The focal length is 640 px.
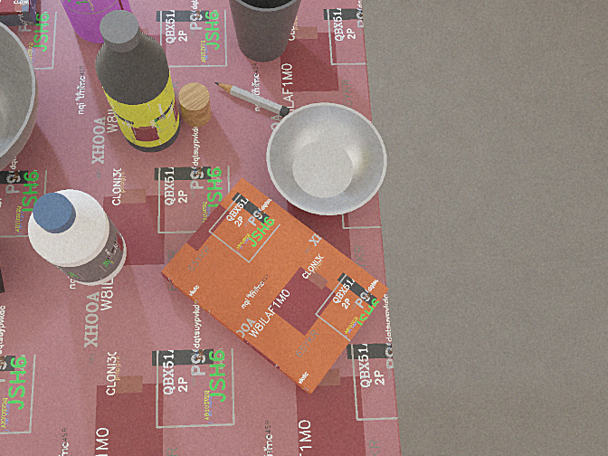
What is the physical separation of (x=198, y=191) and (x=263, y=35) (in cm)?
16.9

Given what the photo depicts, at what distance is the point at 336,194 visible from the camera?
655 mm

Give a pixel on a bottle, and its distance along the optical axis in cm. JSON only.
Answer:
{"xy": [137, 83], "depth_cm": 52.6}

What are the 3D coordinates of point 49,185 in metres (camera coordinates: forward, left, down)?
(0.634, 0.259, -0.043)

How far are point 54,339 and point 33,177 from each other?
0.168 meters

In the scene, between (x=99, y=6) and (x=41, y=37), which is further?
(x=41, y=37)

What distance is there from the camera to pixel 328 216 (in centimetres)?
65.2

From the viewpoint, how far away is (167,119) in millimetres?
607

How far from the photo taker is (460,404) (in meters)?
1.435

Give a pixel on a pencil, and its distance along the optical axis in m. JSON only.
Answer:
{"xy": [255, 99], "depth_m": 0.669}

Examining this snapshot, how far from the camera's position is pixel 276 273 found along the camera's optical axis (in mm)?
609

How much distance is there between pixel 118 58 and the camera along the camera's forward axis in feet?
1.660

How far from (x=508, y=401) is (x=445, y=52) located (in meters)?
0.879

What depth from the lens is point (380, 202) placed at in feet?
5.083

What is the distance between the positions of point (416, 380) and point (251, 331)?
93.3cm

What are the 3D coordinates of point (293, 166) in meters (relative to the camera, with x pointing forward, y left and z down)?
(0.660, 0.011, -0.064)

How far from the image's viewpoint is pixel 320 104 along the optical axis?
0.647 metres
